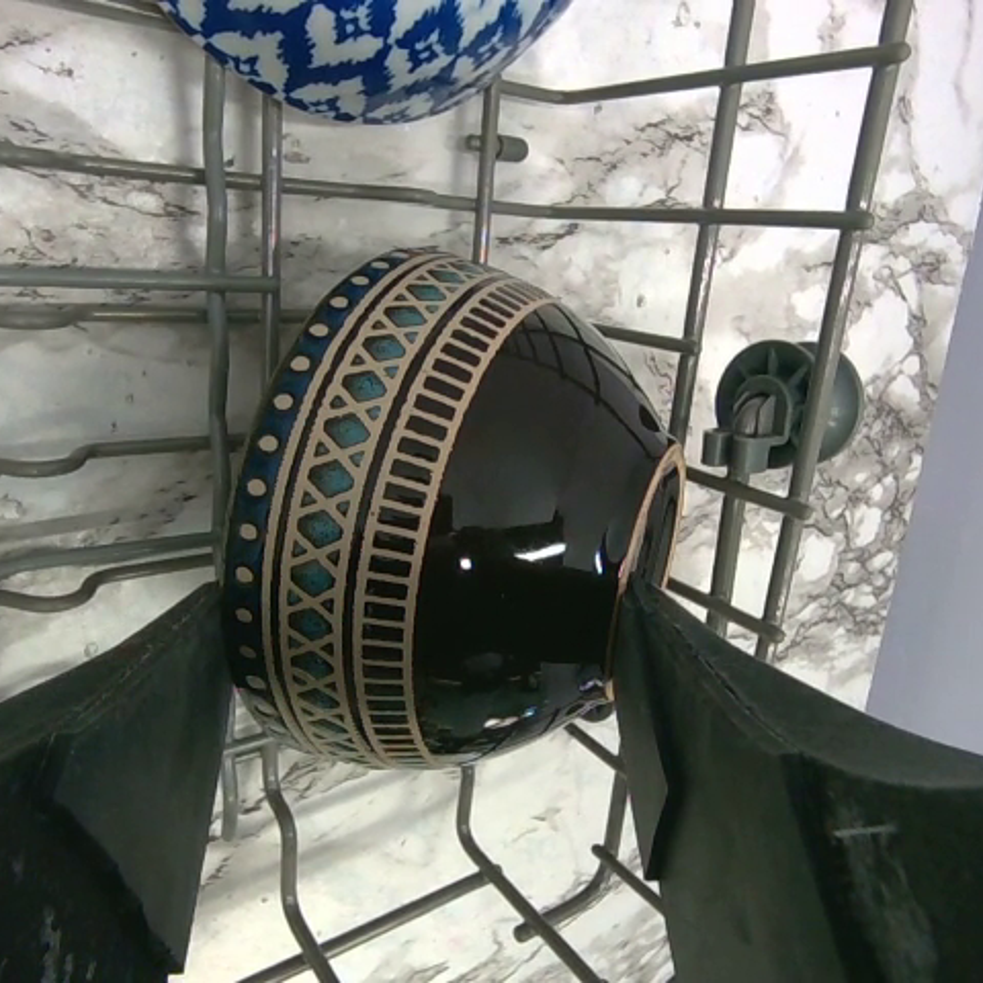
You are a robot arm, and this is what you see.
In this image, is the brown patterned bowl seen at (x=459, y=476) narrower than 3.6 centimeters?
No
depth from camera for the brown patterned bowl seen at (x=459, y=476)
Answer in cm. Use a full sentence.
The camera is separated from the brown patterned bowl seen at (x=459, y=476) by 12.5 centimeters.
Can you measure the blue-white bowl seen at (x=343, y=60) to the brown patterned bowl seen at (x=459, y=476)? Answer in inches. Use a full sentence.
In the real scene, the blue-white bowl seen at (x=343, y=60) and the brown patterned bowl seen at (x=459, y=476) are separated by 3.4 inches, point to point.
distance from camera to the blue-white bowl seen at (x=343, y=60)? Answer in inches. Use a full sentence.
In this image, the depth of the blue-white bowl seen at (x=343, y=60) is roughly 5.9 inches.
